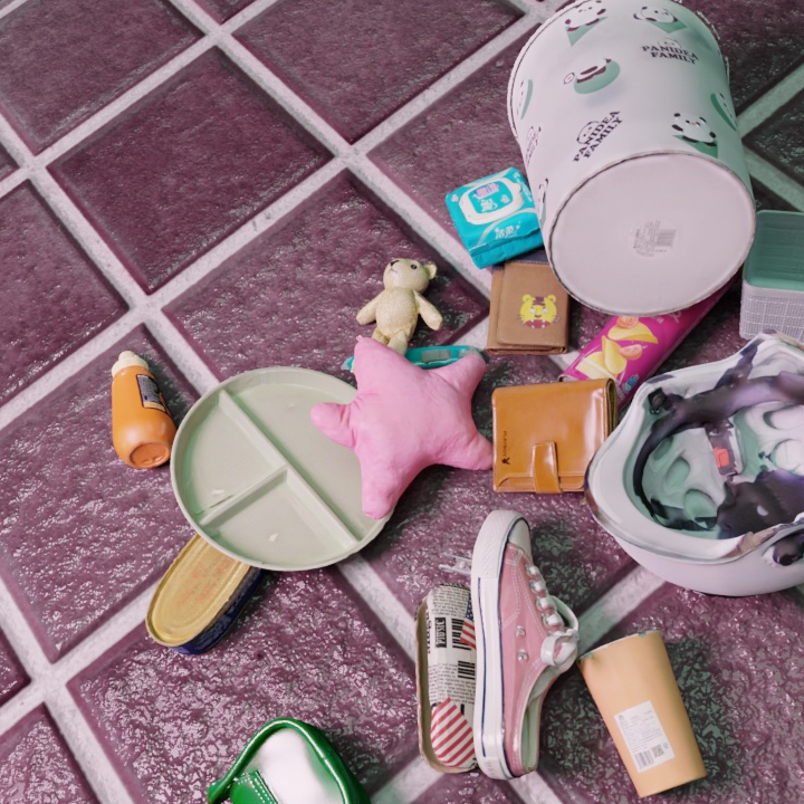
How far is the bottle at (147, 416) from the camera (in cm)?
112.2
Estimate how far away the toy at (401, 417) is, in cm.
101.8
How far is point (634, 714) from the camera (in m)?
0.829
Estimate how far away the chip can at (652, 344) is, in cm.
102.9
